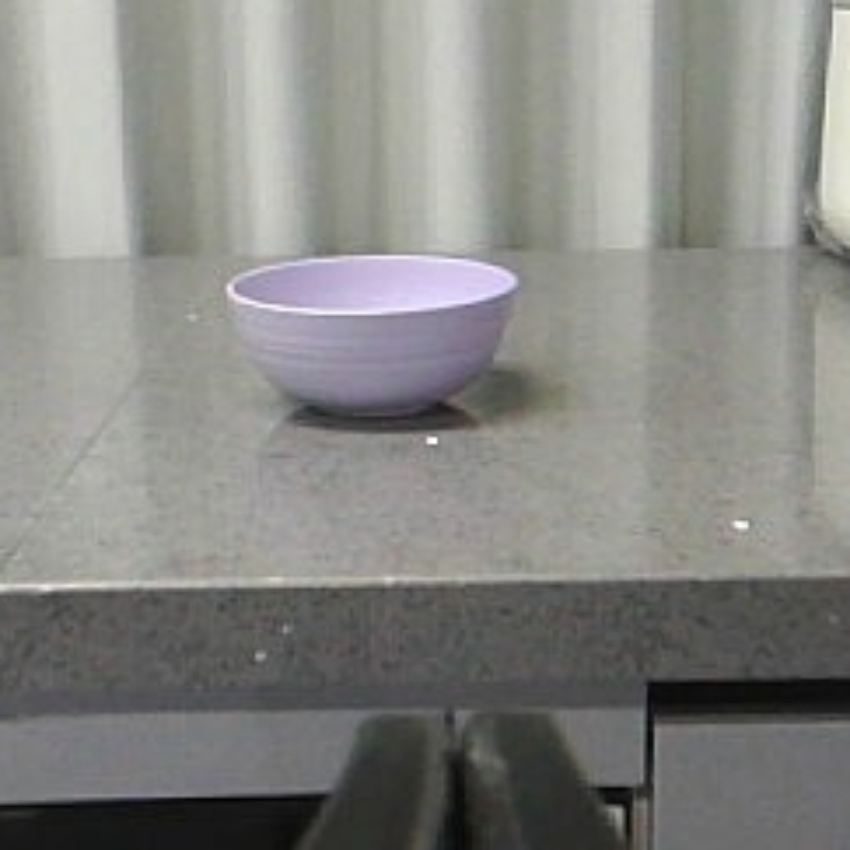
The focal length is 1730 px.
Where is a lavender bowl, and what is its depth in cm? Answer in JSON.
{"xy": [383, 330], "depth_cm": 73.0}
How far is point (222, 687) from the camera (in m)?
0.596
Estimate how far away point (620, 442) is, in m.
0.736
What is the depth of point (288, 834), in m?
0.623
